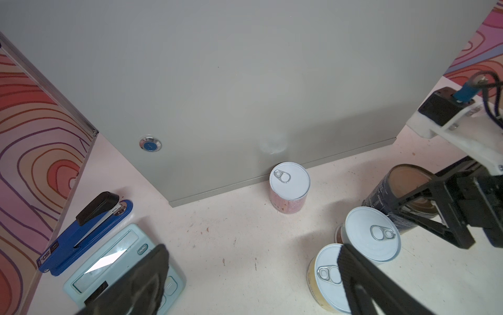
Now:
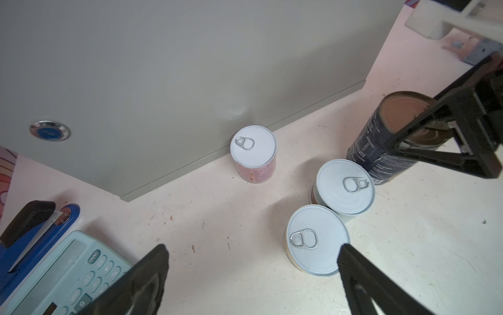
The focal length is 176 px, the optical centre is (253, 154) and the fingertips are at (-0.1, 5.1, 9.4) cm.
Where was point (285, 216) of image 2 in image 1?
[310, 250]
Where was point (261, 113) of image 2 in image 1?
[297, 153]
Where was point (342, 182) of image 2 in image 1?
[369, 229]
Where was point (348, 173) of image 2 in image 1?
[376, 222]
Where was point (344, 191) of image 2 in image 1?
[370, 238]
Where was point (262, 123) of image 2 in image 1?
[297, 161]
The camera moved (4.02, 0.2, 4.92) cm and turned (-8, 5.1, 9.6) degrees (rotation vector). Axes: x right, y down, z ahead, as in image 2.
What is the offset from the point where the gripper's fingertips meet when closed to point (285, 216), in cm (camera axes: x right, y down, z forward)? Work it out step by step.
In image 1: (310, 250)
Lens distortion: small
Corrected for the turn = (310, 250) rotated by (8, -5.1, -9.6) degrees = (302, 210)
Parallax in x = 302 − 285 = 17 px
Pixels from centre = 302 − 253 = 49 px
Depth = (focal length × move right − pixels from centre × move ahead) ÷ parallax = (176 × 4.02 − 49 × 4.92) ÷ 17 = (707.52 − 241.08) ÷ 17 = 466.44 ÷ 17 = 27.4 cm
Right of the camera ≈ 5.1 cm
Down from the camera ≈ 9.1 cm
Offset = (right, down, depth) − fingertips = (5.1, 9.1, 27.4) − (-0.1, 5.1, 9.4) = (5.2, 4.0, 18.0) cm
Between the fingers? no
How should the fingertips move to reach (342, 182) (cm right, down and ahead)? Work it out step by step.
In image 1: (369, 229)
Lens distortion: small, but non-square pixels can throw off triangulation
Depth ≈ 24.3 cm
Right of the camera ≈ 12.3 cm
Down from the camera ≈ 3.6 cm
Offset = (right, down, depth) − fingertips = (12.3, 3.6, 24.3) − (-0.1, 5.1, 9.4) = (12.4, -1.5, 14.9) cm
Between the fingers? no
